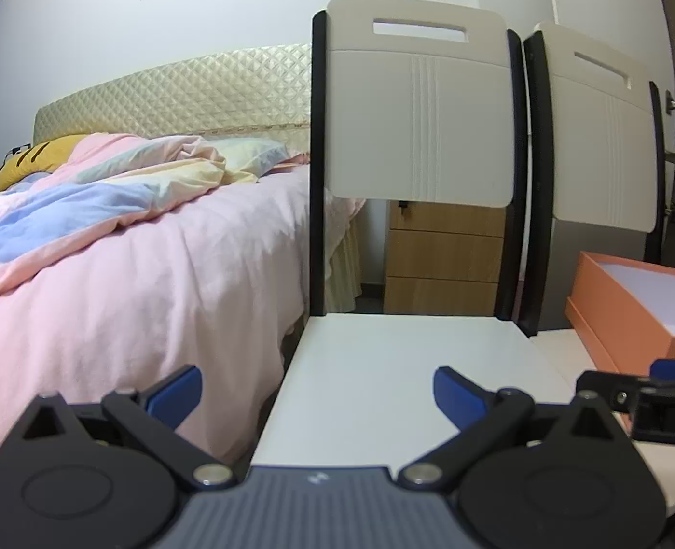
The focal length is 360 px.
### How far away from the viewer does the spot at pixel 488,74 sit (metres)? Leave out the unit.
0.477

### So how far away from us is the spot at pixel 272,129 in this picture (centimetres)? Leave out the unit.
128.0

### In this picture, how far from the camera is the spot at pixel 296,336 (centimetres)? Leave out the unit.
55.4

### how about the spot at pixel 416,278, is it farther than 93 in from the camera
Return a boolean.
False

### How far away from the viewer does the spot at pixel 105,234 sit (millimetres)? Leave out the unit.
341

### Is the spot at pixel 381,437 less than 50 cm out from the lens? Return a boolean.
True

